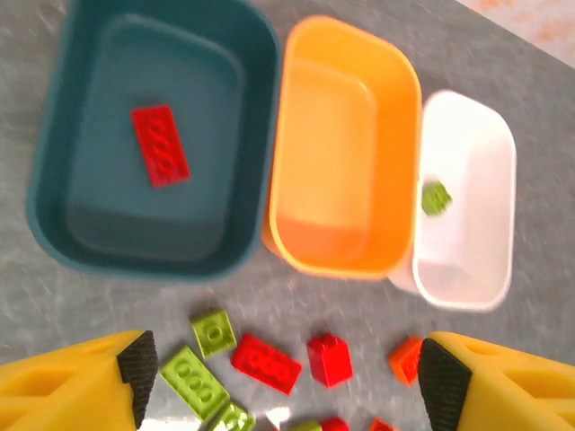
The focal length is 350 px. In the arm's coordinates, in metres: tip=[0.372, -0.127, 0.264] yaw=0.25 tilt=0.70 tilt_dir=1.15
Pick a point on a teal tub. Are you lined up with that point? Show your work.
Teal tub: pixel (54, 225)
Going straight down, the gripper lands at: (172, 283)
Gap right in the image ≈ -0.080 m
Gap up in the image ≈ 0.043 m
Image right, in the arm's axes = (cos(yaw), sin(yaw)) = (cos(0.25), sin(0.25)) = (0.969, 0.247)
Image up, in the arm's axes = (-sin(yaw), cos(yaw)) = (-0.247, 0.969)
Move = gap right × image right + gap up × image up = -0.080 × (0.969, 0.247) + 0.043 × (-0.247, 0.969) = (-0.088, 0.022) m
Goal = tip + move = (0.372, -0.127) + (-0.088, 0.022) = (0.284, -0.105) m
Distance to move = √((-0.088)² + 0.022²) = 0.091 m
Lined up (within 0.02 m)? 0.091 ≥ 0.02, so no
